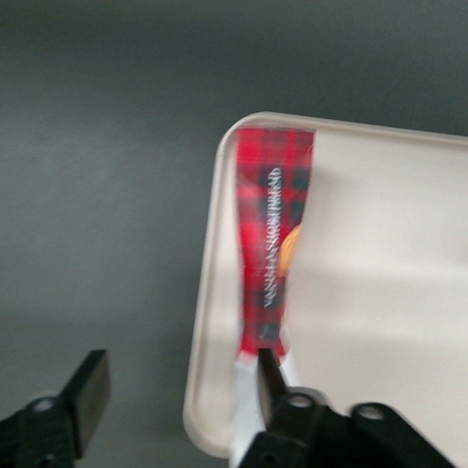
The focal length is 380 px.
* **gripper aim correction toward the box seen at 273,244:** right by 4.6 cm, up by 4.5 cm
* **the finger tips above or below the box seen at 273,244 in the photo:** below
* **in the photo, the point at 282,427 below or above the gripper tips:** below
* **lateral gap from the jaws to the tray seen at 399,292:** right by 16.4 cm
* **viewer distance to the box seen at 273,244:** 18.8 cm
